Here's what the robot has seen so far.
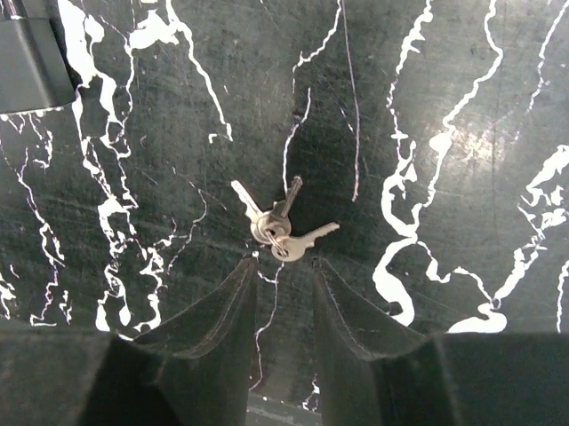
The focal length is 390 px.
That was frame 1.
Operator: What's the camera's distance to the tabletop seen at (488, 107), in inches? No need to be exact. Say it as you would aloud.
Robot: Five inches.
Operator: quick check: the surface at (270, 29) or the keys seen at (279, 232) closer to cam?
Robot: The surface at (270, 29).
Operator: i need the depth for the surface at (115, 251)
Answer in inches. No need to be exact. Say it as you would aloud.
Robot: Eight inches.
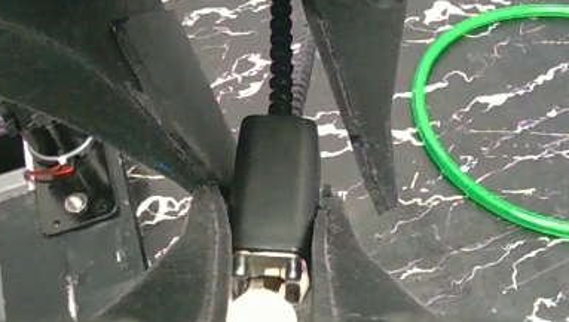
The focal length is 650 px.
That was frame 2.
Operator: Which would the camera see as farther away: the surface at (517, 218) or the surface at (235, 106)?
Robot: The surface at (235, 106).
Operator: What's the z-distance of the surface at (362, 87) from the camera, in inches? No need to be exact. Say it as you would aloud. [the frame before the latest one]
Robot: Five inches.
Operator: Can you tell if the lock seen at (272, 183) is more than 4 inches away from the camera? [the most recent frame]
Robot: Yes.
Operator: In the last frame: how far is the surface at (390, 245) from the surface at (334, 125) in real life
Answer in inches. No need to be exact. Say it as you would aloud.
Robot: Five inches.
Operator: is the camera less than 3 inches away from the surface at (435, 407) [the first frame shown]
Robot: Yes.
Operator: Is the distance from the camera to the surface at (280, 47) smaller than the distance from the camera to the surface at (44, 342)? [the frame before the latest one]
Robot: No.
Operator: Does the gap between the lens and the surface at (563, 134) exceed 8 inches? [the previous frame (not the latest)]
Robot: No.
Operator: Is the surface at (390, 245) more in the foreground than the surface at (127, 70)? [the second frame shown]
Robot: No.
